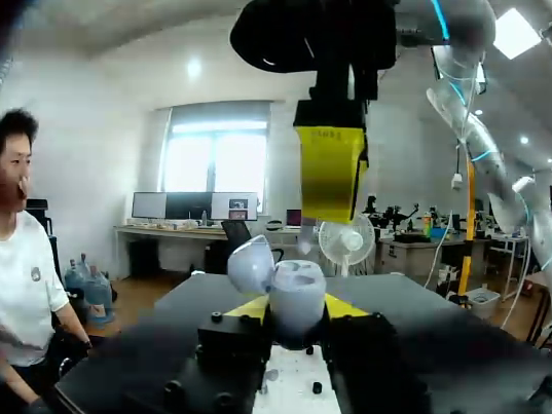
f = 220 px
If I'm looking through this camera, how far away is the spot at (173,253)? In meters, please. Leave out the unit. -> 2.739
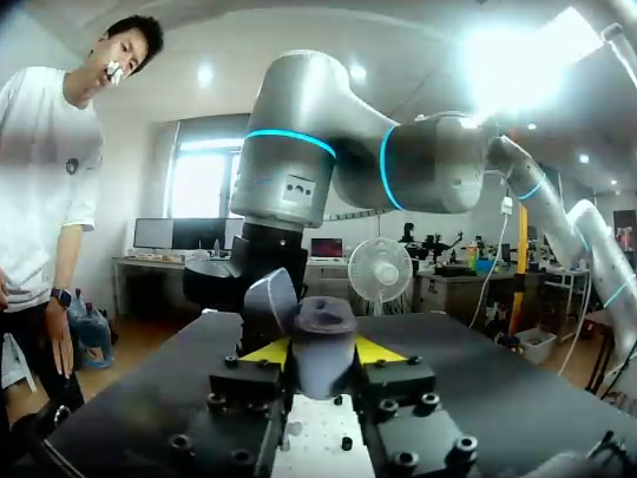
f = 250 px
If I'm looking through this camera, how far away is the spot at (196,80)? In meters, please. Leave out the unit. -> 1.904
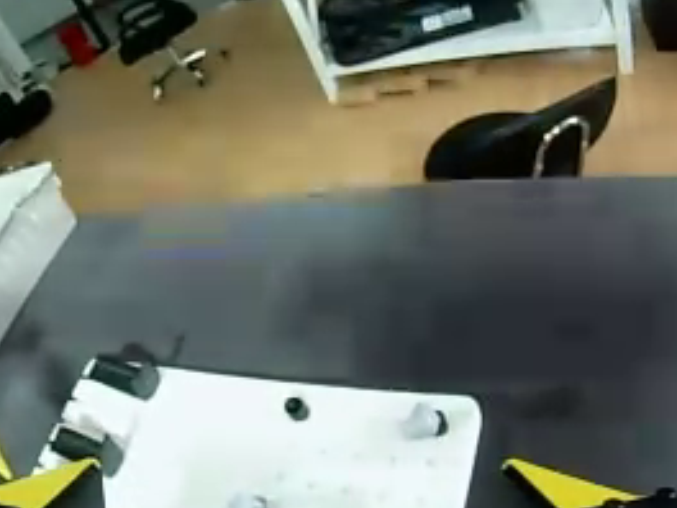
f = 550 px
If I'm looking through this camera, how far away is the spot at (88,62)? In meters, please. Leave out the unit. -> 4.222
